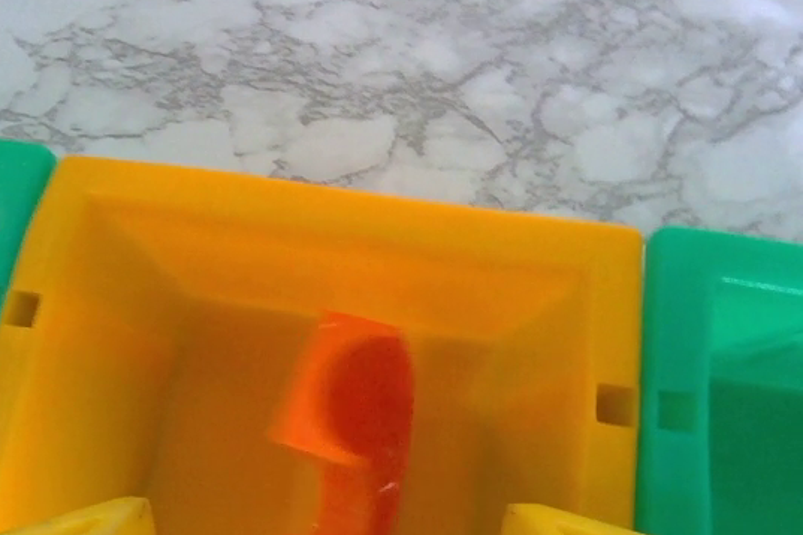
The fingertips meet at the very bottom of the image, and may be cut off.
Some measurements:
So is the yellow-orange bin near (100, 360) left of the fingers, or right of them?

left

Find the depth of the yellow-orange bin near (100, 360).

about 13.5 centimeters

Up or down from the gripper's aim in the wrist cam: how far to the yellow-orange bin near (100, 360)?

0.4 centimeters up

